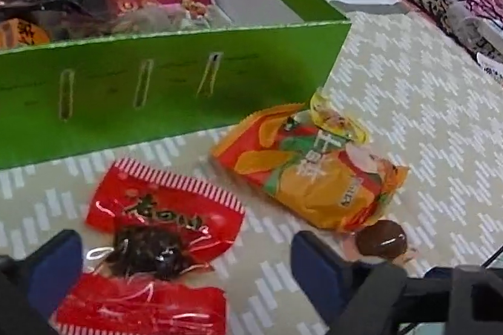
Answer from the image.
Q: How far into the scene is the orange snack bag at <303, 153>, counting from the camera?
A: The camera is 23.3 centimetres from the orange snack bag at <303, 153>.
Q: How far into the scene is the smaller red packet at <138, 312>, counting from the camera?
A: The camera is 16.0 centimetres from the smaller red packet at <138, 312>.
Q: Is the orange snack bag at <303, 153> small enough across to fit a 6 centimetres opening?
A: no
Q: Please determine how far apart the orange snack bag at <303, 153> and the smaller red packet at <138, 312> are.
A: Estimated: 12.1 centimetres.
